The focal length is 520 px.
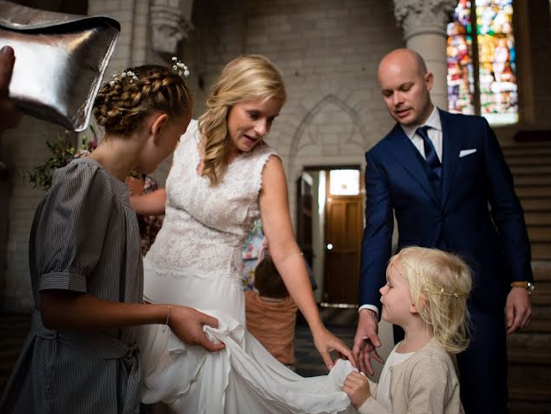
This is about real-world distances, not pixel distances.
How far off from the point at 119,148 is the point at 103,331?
497 millimetres

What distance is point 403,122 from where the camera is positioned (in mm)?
2172

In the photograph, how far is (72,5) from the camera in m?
10.8

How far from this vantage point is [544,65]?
10781 millimetres

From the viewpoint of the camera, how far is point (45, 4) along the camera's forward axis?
1047 centimetres

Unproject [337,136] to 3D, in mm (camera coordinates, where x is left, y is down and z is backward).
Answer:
(-1183, -1345, -9865)

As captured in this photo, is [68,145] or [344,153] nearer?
[68,145]

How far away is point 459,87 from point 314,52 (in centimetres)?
338

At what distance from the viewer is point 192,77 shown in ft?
32.5

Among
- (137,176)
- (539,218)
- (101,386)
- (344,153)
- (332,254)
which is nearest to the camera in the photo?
(101,386)

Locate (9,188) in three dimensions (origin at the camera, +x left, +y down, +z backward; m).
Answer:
(5.34, -0.39, -10.67)

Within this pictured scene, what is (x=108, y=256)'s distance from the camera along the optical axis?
136cm

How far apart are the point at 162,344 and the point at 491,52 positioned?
11437 millimetres

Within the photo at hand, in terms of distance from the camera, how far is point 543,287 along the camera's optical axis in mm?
5205

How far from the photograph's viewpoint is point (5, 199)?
1058 cm

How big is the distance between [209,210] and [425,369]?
0.85 m

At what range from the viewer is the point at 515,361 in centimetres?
424

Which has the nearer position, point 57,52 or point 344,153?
point 57,52

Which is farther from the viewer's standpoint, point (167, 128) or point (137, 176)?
point (137, 176)

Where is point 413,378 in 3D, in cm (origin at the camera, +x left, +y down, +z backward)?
(-40, 49, -151)

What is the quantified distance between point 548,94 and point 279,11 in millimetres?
5872

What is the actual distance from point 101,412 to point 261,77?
3.71 feet

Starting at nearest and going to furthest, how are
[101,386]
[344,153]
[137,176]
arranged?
1. [101,386]
2. [137,176]
3. [344,153]
